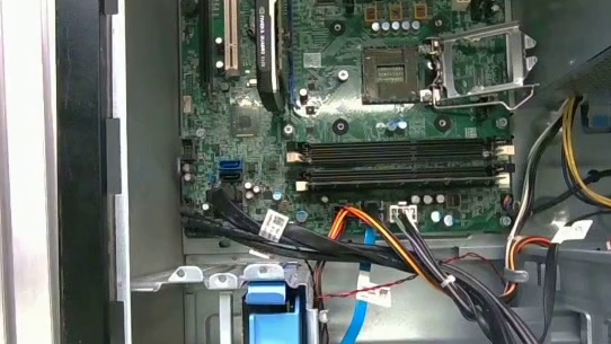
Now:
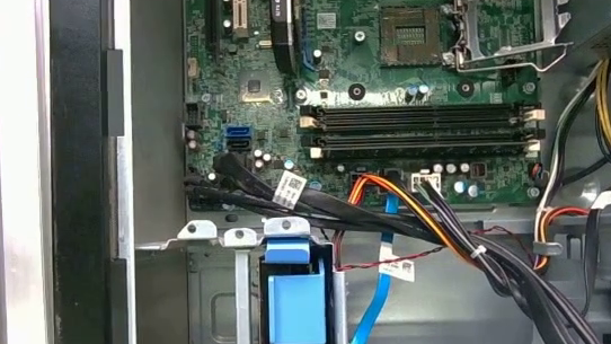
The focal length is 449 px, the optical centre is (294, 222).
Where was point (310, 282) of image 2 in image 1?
[286, 319]
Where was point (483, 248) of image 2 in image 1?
[452, 278]
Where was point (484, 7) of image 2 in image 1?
[459, 47]
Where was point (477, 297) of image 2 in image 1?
[454, 317]
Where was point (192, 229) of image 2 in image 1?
[181, 274]
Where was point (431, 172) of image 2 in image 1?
[408, 203]
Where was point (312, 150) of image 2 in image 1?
[298, 184]
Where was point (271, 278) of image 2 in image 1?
[251, 316]
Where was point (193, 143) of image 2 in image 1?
[188, 176]
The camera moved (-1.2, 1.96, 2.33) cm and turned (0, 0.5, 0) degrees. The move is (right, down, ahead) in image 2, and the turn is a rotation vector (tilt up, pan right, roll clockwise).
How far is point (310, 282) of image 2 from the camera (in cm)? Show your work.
Same point in image 1: (286, 319)
Lens distortion: small
Without the rotation = (286, 319) rotated by (0, -0.5, 0) degrees = (282, 319)
Disparity in y = 319 - 282 = 37 px
Pixels from centre = 319 - 222 = 97 px
Depth = (focal length * move down - pixels from centre * move ahead) / disparity = (449 * 1.96 - 97 * 2.33) / 37 = (880.04 - 226.01) / 37 = 654.03 / 37 = 17.7 cm
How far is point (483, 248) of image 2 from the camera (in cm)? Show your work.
Same point in image 1: (452, 278)
Lens distortion: small
Without the rotation = (452, 278) rotated by (0, -0.5, 0) degrees = (448, 278)
Disparity in x = 448 - 483 = -35 px
Pixels from centre = 448 - 294 = 154 px
Depth = (focal length * move right - pixels from centre * move ahead) / disparity = (449 * (-1.2) - 154 * 2.33) / (-35) = (-538.8 - 358.82) / (-35) = -897.62 / (-35) = 25.6 cm
